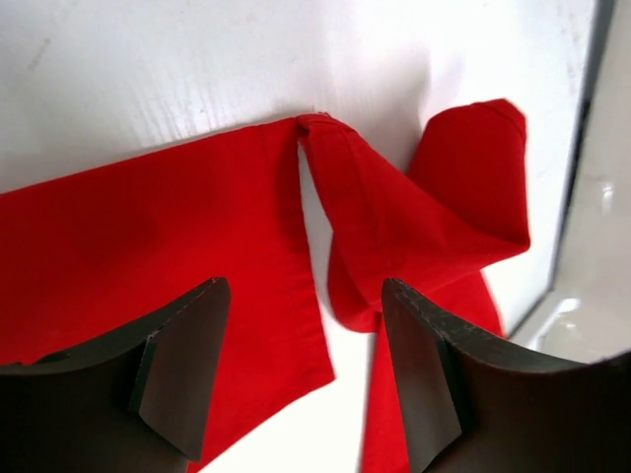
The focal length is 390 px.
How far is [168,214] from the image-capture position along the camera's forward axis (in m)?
0.16

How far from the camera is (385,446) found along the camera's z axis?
1.158 feet

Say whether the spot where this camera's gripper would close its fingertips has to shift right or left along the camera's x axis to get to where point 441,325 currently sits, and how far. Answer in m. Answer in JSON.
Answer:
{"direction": "right", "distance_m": 0.035}

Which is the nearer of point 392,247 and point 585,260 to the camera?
point 392,247

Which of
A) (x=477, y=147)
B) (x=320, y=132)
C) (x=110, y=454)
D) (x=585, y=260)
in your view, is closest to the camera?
(x=110, y=454)

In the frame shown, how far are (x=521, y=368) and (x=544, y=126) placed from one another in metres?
0.38

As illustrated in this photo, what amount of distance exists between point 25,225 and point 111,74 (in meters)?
0.06

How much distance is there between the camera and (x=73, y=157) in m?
0.14

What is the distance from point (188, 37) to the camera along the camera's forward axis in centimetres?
15.1

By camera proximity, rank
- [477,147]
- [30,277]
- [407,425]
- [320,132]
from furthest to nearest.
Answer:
[477,147] → [320,132] → [30,277] → [407,425]

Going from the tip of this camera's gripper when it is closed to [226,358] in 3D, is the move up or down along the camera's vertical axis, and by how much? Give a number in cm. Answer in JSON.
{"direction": "down", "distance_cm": 4.7}

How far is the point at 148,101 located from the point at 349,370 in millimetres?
225

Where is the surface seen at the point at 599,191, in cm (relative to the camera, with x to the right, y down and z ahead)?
(33.5, -6.0, 45.3)

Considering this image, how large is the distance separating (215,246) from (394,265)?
3.43 inches

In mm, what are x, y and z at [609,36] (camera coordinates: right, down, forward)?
(292, -205, 383)

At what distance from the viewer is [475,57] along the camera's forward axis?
0.877 ft

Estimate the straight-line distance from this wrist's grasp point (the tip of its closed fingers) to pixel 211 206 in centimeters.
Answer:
6.0

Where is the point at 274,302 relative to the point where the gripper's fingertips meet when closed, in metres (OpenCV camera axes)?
(-0.019, 0.018, 0.070)

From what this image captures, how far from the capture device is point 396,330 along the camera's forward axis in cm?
12.5

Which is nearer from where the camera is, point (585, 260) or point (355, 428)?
point (355, 428)

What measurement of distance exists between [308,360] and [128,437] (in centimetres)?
18.5

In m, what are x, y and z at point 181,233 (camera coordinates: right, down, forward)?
(-0.060, -0.004, 0.171)

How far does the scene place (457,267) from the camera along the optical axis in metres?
0.19

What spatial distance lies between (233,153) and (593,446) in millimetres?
163

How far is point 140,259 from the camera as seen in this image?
0.16m

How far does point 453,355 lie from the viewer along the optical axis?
75 mm
